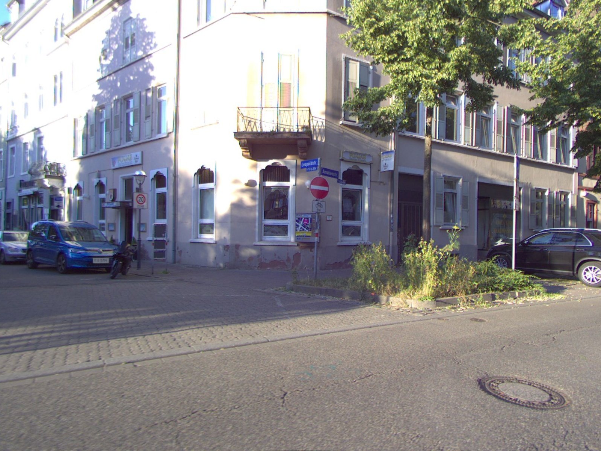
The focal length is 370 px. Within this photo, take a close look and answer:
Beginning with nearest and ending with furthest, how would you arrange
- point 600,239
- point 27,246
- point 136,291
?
point 136,291 → point 600,239 → point 27,246

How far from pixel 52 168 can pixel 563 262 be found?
28.8 meters

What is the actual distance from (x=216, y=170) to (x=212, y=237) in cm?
256

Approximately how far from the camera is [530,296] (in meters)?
8.79

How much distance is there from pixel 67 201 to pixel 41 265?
10162mm

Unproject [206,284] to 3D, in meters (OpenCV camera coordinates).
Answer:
(-2.52, 1.52, 9.89)

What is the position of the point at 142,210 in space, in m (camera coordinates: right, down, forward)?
(-7.61, -0.70, 17.90)

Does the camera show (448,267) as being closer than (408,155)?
Yes

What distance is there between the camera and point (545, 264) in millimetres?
12775

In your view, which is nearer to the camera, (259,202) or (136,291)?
(136,291)

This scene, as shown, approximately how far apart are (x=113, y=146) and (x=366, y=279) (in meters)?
16.8

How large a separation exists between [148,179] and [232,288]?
1070 centimetres

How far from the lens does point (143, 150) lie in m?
17.8

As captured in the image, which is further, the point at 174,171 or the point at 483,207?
the point at 483,207

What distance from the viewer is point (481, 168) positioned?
1885 centimetres

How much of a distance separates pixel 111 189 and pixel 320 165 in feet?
35.9

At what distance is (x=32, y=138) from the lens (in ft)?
88.2

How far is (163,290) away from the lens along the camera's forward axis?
345 inches

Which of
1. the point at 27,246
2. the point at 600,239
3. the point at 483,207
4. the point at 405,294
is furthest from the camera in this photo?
the point at 483,207

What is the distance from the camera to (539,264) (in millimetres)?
12886

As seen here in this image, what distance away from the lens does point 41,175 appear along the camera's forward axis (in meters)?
23.3

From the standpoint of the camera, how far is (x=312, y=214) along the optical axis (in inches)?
537

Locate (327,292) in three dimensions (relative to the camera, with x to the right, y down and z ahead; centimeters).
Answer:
(66, 156, 898)
